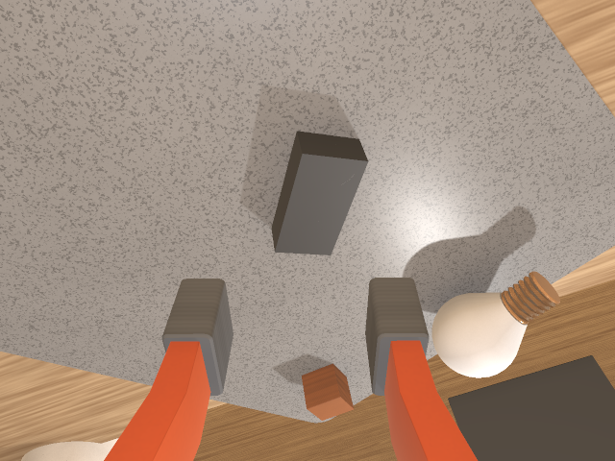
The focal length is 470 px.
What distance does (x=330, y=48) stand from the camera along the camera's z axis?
0.199 m

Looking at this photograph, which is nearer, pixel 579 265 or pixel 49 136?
pixel 49 136

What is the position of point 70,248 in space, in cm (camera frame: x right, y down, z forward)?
(-12.9, 1.0, 25.5)

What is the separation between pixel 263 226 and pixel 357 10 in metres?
0.124

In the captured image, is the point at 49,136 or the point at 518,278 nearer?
the point at 49,136

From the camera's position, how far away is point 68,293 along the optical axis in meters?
0.280

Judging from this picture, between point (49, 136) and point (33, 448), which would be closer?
point (49, 136)

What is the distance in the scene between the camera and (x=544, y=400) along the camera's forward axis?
2.309 m

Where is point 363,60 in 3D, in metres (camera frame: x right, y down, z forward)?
(0.025, -0.075, 0.204)

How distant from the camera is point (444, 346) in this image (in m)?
0.316

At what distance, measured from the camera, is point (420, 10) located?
0.193 m

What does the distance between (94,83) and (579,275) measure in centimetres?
34.6

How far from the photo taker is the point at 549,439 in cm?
219.8

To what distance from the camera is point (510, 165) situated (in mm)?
262

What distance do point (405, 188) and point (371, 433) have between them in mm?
2694

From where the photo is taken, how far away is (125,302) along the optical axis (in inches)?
11.55

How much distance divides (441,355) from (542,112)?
172mm
